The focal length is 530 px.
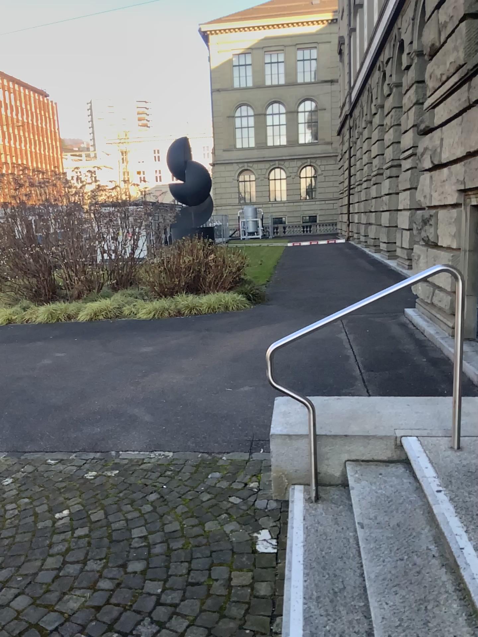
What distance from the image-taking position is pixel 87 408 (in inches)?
188

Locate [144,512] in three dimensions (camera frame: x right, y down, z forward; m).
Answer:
(-0.54, 1.16, 3.06)

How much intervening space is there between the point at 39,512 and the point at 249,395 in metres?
2.24

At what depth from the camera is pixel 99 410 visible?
15.5 feet

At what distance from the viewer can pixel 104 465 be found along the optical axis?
3711 millimetres

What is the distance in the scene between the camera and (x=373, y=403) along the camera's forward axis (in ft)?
10.9

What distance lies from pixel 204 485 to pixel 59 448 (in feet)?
4.55

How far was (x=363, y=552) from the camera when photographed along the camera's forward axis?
86.1 inches

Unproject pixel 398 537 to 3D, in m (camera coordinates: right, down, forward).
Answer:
(0.69, 0.97, 2.26)

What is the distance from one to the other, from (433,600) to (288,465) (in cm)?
127

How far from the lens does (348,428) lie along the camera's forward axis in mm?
3117

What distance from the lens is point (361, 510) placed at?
2477 millimetres

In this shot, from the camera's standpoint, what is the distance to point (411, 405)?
3.29 meters

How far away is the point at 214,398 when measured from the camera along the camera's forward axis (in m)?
4.89

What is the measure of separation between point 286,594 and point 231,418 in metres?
2.26

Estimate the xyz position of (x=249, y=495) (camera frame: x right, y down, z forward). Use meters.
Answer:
(0.07, 1.09, 3.14)

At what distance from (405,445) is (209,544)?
1125 mm
